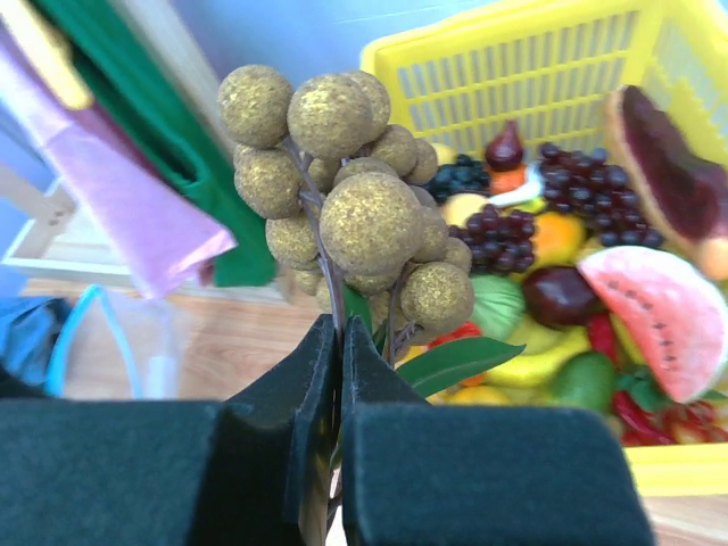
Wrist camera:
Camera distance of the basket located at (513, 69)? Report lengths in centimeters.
50.1 cm

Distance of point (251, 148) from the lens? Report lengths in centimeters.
12.9 cm

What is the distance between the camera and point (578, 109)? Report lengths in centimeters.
54.1 cm

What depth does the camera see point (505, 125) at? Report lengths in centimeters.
55.3 cm

